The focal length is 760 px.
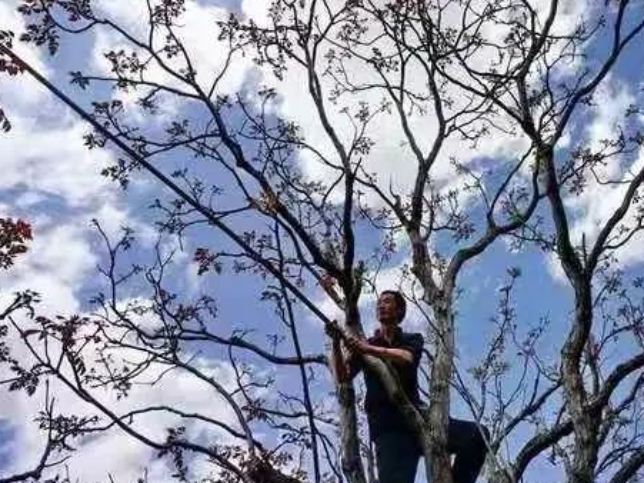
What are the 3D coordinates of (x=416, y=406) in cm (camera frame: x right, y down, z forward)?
(62, 107, 495)

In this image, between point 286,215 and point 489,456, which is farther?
point 489,456

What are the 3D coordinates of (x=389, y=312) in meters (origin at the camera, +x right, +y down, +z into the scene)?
(0.45, 0.46, 4.98)

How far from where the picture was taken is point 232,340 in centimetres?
641

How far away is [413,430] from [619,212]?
2.85m

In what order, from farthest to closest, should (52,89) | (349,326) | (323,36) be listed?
(323,36), (349,326), (52,89)

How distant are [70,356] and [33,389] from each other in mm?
2083

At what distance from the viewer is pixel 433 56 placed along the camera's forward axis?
24.2ft

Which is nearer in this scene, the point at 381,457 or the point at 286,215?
the point at 286,215

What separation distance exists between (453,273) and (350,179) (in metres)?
1.90

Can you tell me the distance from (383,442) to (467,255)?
2.30 m

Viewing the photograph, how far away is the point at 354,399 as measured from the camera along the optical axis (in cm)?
492

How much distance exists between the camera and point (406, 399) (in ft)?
15.6

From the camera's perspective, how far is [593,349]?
25.5 feet

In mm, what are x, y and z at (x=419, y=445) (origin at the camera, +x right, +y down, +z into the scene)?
(634, 1312, 4932)

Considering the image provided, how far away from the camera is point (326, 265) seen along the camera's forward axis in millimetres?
4672

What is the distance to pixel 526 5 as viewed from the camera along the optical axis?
734 centimetres

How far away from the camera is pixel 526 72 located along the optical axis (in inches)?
271

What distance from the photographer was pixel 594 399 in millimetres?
5488

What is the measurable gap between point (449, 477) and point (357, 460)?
601mm

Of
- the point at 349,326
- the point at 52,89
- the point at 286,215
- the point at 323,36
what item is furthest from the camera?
the point at 323,36

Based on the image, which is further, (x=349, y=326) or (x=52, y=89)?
(x=349, y=326)

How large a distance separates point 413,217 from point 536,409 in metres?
2.94
